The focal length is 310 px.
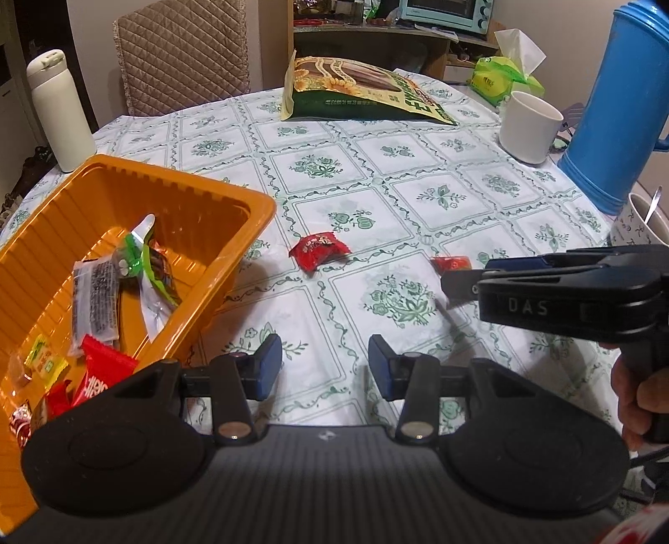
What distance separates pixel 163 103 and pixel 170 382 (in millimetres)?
1067

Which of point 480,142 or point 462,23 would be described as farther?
point 462,23

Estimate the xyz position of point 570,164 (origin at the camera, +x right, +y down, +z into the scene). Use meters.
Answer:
(0.359, -0.147, 0.337)

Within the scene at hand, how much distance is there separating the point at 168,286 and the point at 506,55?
0.688 m

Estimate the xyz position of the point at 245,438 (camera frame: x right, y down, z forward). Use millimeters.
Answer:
(-17, 37, 58)

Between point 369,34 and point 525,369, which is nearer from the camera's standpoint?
point 525,369

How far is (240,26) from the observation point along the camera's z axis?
745 millimetres

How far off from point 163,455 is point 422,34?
3.839 ft

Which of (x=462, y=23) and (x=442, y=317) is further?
(x=462, y=23)

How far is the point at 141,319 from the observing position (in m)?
0.197

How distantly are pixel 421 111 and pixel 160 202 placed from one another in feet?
1.194

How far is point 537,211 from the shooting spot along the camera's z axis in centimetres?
29.1

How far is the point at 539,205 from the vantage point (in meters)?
0.298

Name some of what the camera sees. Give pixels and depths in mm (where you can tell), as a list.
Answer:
- blue thermos jug [619, 101]
- white bottle [59, 109]
- orange tray [234, 197]: 184 mm
- spoon [654, 202]

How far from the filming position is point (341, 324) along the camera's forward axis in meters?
0.205

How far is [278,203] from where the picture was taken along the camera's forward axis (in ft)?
0.910

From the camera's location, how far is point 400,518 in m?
0.037

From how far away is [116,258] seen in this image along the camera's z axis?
0.190 m
